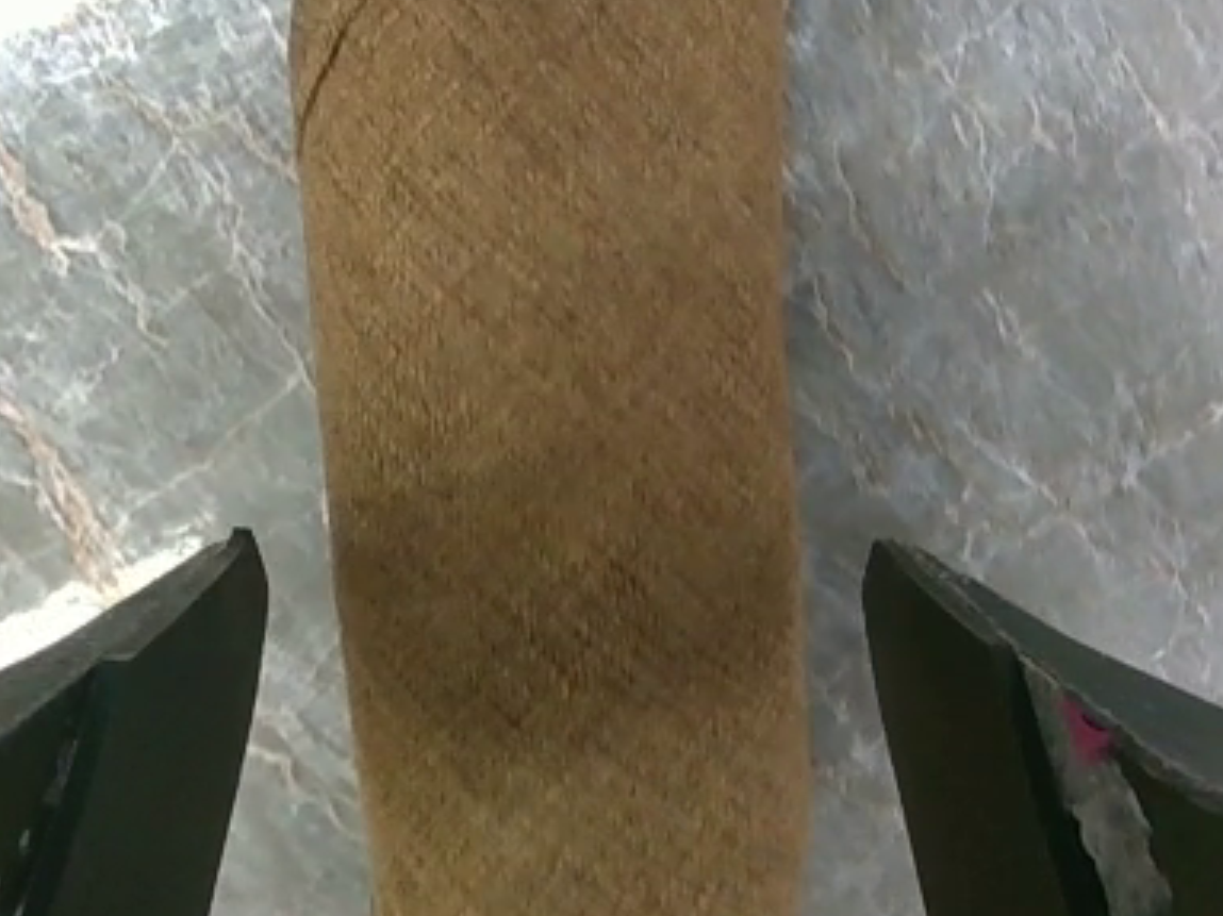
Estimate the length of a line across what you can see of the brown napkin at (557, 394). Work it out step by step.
True size: about 6.1 cm
Edge pixels: (316, 392), (785, 397)
Size in pixels = sqrt((785 - 316)^2 + (397 - 392)^2) = 469 px
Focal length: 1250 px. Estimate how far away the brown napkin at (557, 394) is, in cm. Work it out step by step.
Depth = focal length * true size / size in pixels = 1250 * 6.1 / 469 = 16.3 cm
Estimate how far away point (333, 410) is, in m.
0.160
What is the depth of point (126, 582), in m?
0.183
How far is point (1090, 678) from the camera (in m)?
0.100
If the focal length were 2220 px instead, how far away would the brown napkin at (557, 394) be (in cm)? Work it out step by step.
Depth = focal length * true size / size in pixels = 2220 * 6.1 / 469 = 28.9 cm
